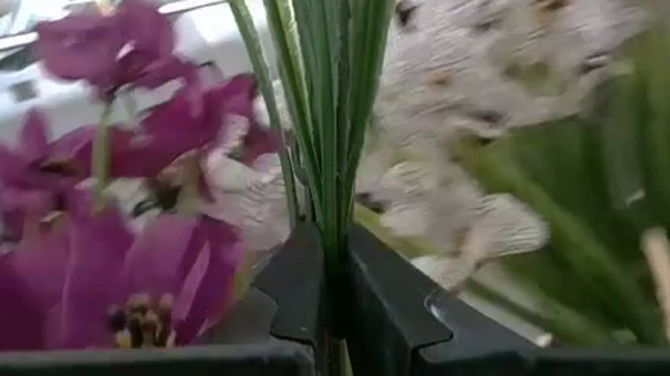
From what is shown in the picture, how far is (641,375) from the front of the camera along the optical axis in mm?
38

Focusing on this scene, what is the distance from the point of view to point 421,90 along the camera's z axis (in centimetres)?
14.7

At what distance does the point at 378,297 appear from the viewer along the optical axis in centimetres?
7.4

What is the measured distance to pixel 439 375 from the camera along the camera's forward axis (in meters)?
0.05

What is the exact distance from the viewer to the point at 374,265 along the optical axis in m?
0.09

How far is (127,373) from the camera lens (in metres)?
0.04

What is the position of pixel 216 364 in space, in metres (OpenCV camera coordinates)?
(-0.009, 0.013, 0.035)

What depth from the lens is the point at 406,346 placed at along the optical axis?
63 mm

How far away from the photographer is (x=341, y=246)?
0.310 ft

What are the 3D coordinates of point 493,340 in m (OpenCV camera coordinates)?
(0.019, 0.018, 0.062)

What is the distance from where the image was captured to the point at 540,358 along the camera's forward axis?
37 millimetres

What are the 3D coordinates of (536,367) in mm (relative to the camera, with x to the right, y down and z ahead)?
(14, 13, 38)
